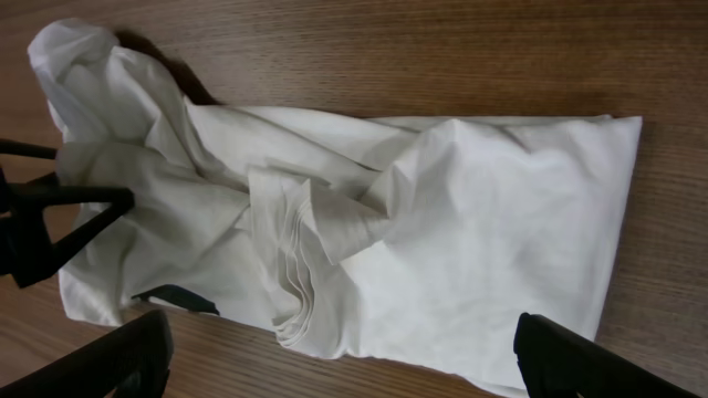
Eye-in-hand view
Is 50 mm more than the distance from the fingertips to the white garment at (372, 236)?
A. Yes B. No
B. No
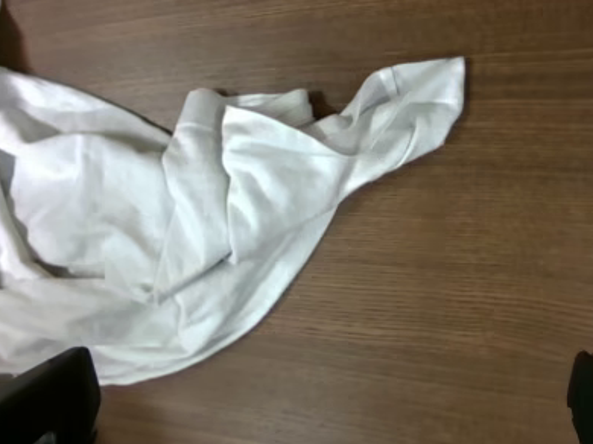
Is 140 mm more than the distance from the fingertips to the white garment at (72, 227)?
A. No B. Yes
A. No
